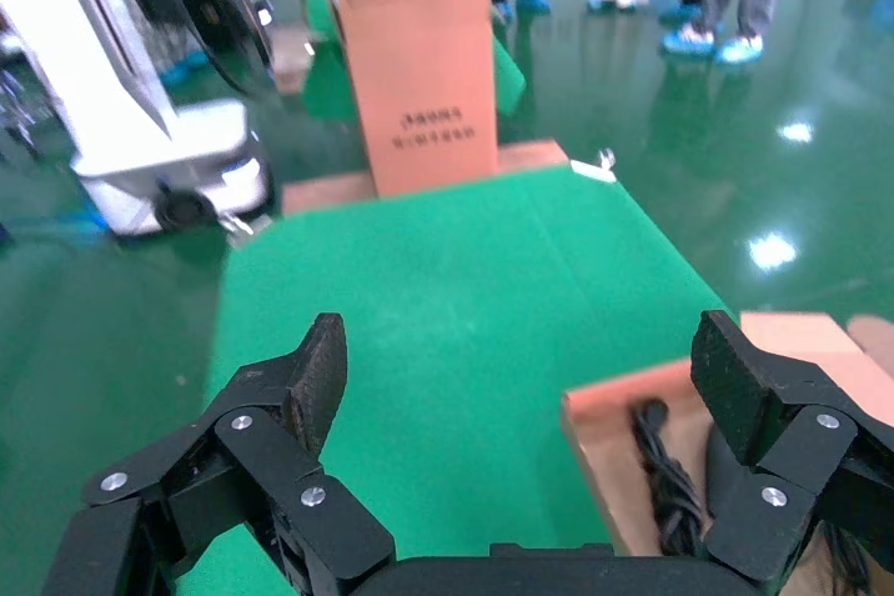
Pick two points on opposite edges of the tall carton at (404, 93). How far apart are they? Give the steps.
Physical span ≈ 40.5 cm
Opposite edges: (355, 96), (494, 89)
Apparent span = √((494 − 355)² + (96 − 89)²) = 139 px
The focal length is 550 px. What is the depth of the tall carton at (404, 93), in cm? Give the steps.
Distance = focal length × physical span / apparent span = 550 × 40.5 / 139 = 160.3 cm
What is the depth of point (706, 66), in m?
2.891
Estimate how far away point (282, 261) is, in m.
0.750
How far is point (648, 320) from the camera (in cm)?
63.1
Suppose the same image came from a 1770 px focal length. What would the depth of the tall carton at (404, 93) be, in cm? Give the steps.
Distance = focal length × physical span / apparent span = 1770 × 40.5 / 139 = 515.7 cm
